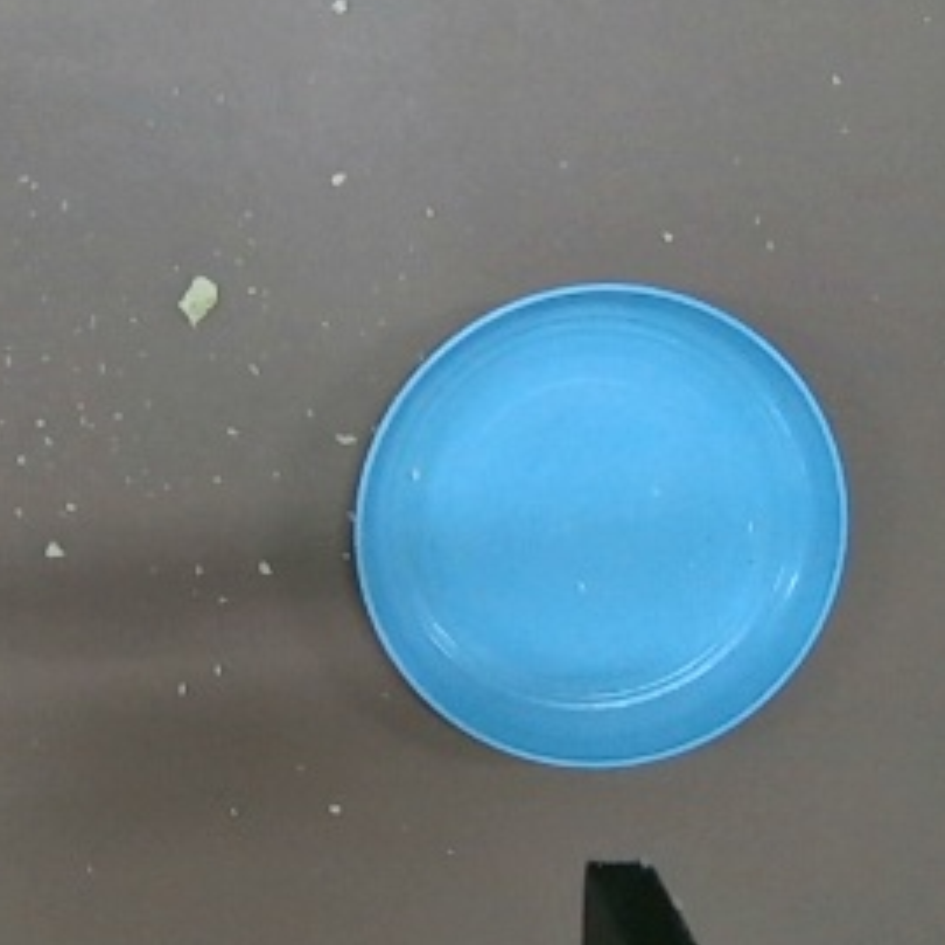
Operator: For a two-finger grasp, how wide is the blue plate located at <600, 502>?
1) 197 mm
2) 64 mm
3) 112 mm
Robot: 1) 197 mm
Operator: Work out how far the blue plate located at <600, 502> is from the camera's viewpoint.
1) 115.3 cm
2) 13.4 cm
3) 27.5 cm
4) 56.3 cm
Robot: 4) 56.3 cm
